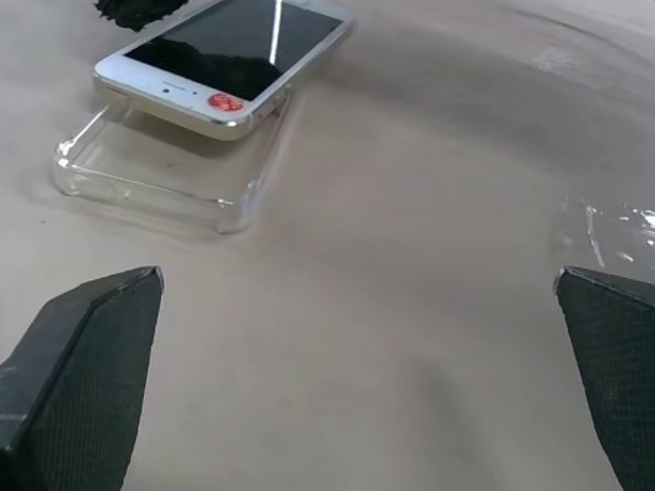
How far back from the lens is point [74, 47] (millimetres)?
roughly 232 millimetres
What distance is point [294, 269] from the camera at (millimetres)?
roughly 164 millimetres
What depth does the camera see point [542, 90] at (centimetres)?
roughly 28.8 centimetres
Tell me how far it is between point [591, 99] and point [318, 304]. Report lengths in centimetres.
roughly 21.2 centimetres
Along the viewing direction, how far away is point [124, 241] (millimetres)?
roughly 160 millimetres
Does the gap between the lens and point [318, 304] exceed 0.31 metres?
no
